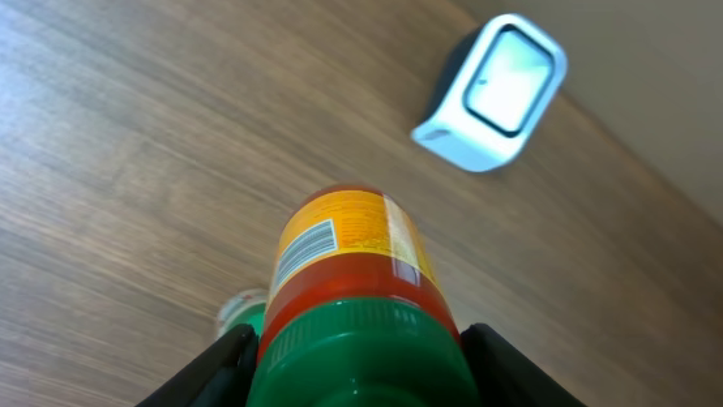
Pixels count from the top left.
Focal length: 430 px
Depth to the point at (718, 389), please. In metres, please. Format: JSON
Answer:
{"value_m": 0.59}
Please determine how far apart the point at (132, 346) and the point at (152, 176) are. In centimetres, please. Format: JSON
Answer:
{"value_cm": 13}
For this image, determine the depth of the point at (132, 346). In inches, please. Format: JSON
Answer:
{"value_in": 13}
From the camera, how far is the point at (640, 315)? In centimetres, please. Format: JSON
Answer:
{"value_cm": 53}
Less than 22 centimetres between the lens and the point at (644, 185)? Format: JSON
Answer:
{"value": false}
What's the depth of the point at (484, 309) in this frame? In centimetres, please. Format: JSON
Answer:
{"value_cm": 45}
